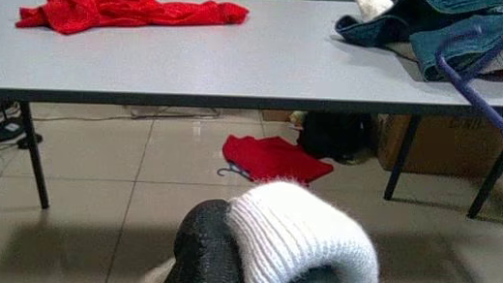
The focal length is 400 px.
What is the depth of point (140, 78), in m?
0.541
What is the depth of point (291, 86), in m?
0.533
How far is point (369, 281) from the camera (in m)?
0.071
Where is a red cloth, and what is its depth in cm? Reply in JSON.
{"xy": [73, 11], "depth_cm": 73.1}
